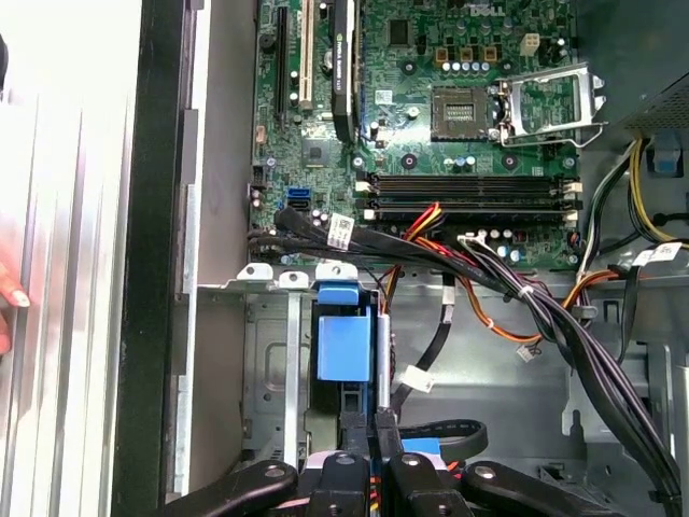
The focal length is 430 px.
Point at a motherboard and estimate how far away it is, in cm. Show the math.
Pixel: (383, 107)
Opposite edges: (254, 125), (562, 134)
Size in pixels = √((562 - 254)² + (134 - 125)²) = 308 px
Actual size ≈ 23.0 cm
Depth = focal length × actual size / size in pixels = 430 × 23.0 / 308 = 32.1 cm
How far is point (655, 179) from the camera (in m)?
0.321
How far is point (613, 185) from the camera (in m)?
0.306
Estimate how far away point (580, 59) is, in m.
0.321
